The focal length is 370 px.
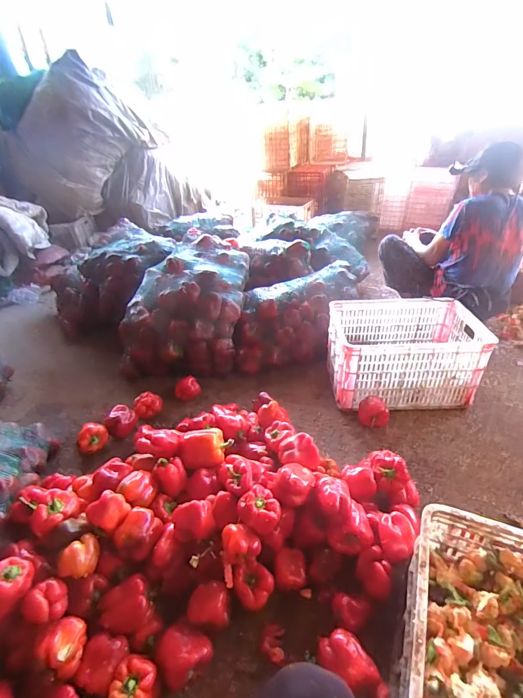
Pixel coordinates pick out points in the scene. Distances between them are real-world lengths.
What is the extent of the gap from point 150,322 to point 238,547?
97.1cm

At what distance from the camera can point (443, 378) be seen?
1.29 metres

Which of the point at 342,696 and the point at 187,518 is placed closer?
the point at 342,696

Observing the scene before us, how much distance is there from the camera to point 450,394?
1.33m

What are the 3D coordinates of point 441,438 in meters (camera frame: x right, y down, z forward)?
(0.607, 0.303, 1.234)

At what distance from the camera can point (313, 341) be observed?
1.56m

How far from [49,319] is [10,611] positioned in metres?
1.45

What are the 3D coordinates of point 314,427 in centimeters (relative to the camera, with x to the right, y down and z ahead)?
(18.5, 27.4, 128.3)

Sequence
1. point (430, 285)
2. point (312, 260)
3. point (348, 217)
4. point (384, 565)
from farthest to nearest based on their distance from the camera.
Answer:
point (348, 217)
point (312, 260)
point (430, 285)
point (384, 565)

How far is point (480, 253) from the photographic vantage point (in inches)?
59.62

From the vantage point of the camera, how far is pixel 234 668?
0.73 metres

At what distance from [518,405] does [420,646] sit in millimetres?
1125

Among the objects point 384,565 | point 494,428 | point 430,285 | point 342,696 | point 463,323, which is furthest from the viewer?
point 430,285

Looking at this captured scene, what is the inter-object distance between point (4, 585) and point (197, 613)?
1.212 feet

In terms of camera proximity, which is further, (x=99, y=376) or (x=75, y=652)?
(x=99, y=376)

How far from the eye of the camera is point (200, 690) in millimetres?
707

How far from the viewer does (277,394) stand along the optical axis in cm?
144.5

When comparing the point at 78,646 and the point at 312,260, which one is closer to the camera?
the point at 78,646

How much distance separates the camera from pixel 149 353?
1.50 m

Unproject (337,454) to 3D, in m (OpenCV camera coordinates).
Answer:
(0.247, 0.342, 1.193)

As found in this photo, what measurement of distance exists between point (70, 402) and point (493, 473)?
1.49 meters

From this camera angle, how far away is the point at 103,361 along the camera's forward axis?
1.61 meters

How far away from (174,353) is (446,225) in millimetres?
1297
